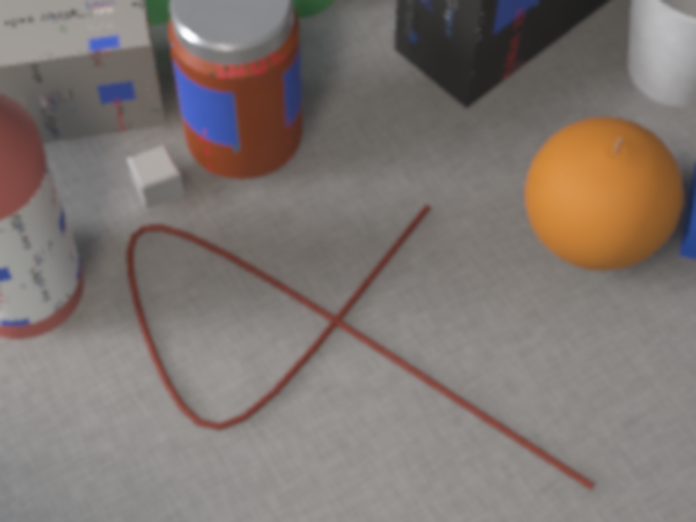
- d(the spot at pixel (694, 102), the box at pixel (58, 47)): 36.8 centimeters
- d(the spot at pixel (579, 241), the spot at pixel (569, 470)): 11.7 centimeters
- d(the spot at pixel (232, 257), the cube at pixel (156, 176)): 6.2 centimeters
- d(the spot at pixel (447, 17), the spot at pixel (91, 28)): 19.7 centimeters
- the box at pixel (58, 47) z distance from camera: 71.5 centimeters
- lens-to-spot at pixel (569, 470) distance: 66.2 centimeters
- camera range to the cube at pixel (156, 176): 73.2 centimeters
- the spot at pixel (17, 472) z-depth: 66.3 centimeters
